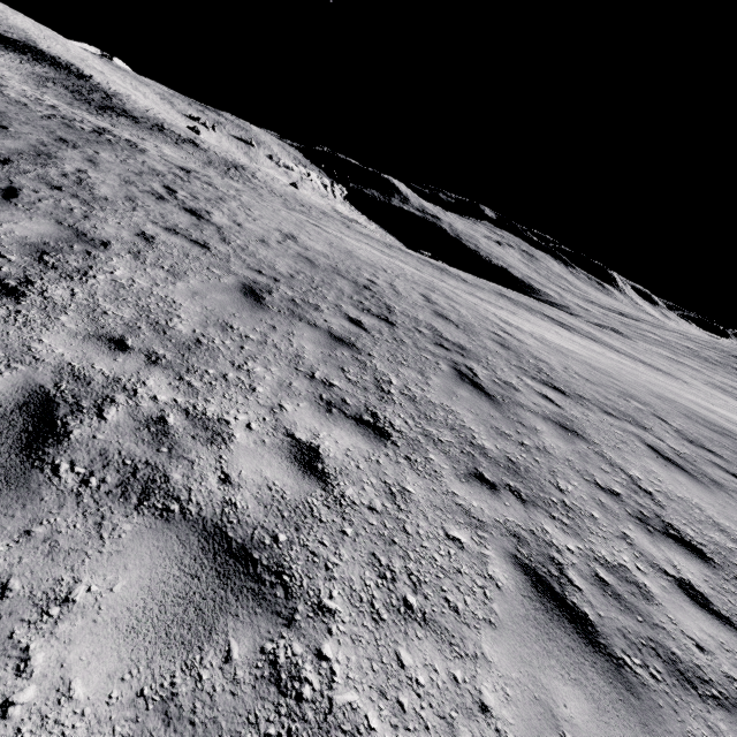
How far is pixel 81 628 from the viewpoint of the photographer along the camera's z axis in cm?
169

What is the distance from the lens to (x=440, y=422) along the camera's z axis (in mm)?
4883

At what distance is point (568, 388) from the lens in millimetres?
8695

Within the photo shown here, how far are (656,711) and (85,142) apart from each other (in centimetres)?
1731

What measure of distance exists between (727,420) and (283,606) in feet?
59.6

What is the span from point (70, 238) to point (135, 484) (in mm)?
4912

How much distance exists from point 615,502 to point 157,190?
486 inches

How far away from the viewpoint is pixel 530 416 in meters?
6.23

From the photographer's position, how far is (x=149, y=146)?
62.1 feet

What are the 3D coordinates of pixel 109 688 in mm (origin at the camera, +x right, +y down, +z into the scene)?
(-1088, 1345, 1551)

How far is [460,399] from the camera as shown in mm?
5773

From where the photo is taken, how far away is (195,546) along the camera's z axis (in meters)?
2.21

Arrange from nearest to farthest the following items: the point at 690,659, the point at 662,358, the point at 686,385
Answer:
1. the point at 690,659
2. the point at 686,385
3. the point at 662,358

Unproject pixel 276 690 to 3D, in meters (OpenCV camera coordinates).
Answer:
(-0.44, 1.53, 1.76)

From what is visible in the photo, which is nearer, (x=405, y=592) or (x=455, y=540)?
(x=405, y=592)

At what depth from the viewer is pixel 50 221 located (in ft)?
18.6

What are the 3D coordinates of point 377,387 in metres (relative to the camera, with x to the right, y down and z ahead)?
(0.12, 0.26, 5.05)

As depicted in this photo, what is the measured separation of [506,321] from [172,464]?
46.6 ft

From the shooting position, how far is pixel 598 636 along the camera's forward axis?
278cm

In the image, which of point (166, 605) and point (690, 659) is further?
point (690, 659)

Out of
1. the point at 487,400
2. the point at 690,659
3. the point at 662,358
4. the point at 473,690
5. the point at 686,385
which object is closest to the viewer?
the point at 473,690

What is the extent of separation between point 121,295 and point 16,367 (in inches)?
75.4

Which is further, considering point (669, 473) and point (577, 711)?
point (669, 473)
